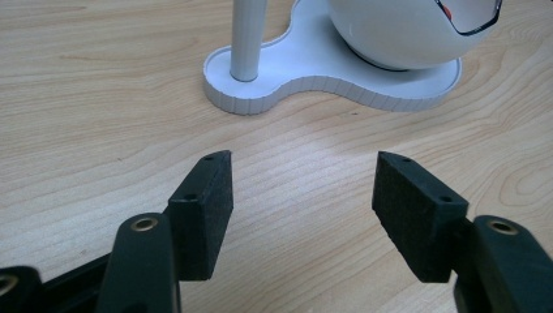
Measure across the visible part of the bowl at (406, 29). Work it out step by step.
Real span ≈ 9.8 cm
Edge pixels: (341, 35), (485, 35)
Span in the image = 485 - 341 = 144 px
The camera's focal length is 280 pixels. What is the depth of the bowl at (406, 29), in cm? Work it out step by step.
Distance = focal length × real span / span in the image = 280 × 9.8 / 144 = 19.1 cm
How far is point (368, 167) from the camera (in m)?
0.20
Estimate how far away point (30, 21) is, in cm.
21.4
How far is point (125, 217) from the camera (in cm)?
15.2
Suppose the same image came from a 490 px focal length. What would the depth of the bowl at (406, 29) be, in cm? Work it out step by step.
Distance = focal length × real span / span in the image = 490 × 9.8 / 144 = 33.3 cm
